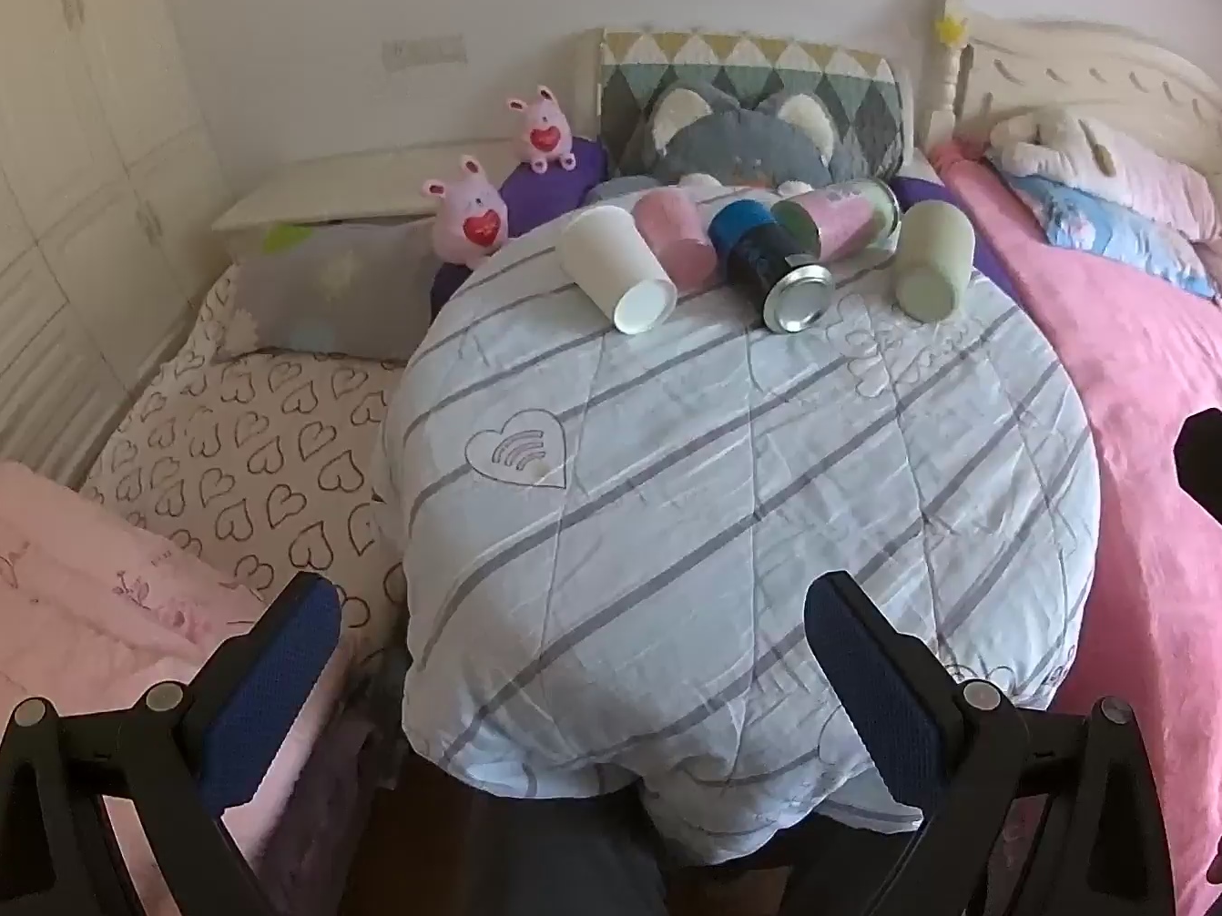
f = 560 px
Which object lies further away from the lens, the heart-print bed seen at [254, 454] or the pink cup seen at [675, 238]?
heart-print bed
nearer the camera? the pink-and-green bottle seen at [841, 218] or the striped quilt seen at [718, 473]
striped quilt
How wide is the white cup seen at [618, 268], for grasping purposes (centimetres)?
6.1
The white cup seen at [618, 268] or the grey cat cushion seen at [741, 140]: which one is farther away from the camera?
grey cat cushion
